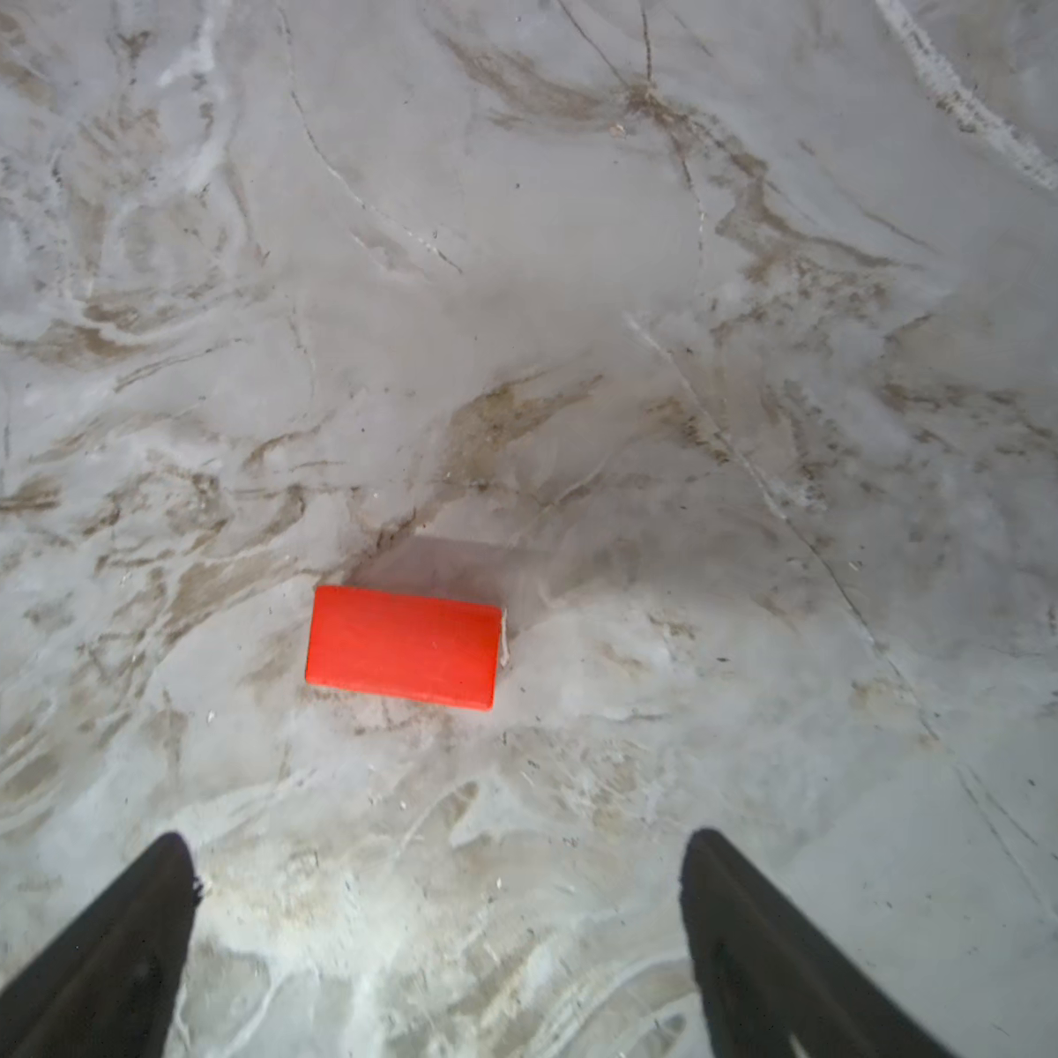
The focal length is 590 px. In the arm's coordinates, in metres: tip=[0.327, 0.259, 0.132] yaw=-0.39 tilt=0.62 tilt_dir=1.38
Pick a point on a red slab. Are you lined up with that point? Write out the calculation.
Red slab: pixel (400, 646)
Going straight down, the gripper lands at: (480, 725)
Offset right in the image ≈ -0.023 m
Offset up in the image ≈ 0.027 m
Image right, in the arm's axes = (cos(yaw), sin(yaw)) = (cos(-0.39), sin(-0.39)) = (0.925, -0.380)
Image up, in the arm's axes = (-sin(yaw), cos(yaw)) = (0.380, 0.925)
Move = offset right × image right + offset up × image up = -0.023 × (0.925, -0.380) + 0.027 × (0.380, 0.925) = (-0.011, 0.034) m
Goal = tip + move = (0.327, 0.259) + (-0.011, 0.034) = (0.316, 0.293) m
Distance to move = √((-0.011)² + 0.034²) = 0.036 m
Lined up (within 0.02 m)? 0.036 ≥ 0.02, so no
